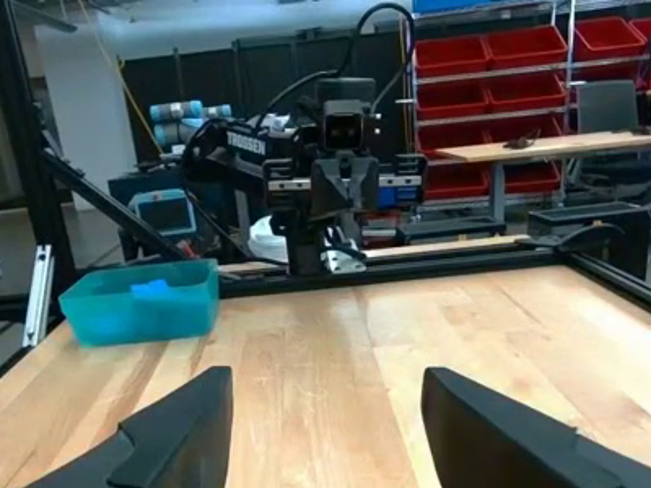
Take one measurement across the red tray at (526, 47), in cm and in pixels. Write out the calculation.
Real span ≈ 54.2 cm
Endpoints: (490, 52), (563, 42)
Span in pixels = √((563 − 490)² + (52 − 42)²) = 74 px
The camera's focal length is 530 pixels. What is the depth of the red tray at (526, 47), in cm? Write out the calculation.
Depth = focal length × real span ÷ span in pixels = 530 × 54.2 ÷ 74 = 388.2 cm
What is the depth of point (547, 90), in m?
4.062
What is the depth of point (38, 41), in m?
4.502
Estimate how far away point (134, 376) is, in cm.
55.8
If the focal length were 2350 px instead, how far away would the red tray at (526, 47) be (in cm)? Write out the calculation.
Depth = focal length × real span ÷ span in pixels = 2350 × 54.2 ÷ 74 = 1721.2 cm
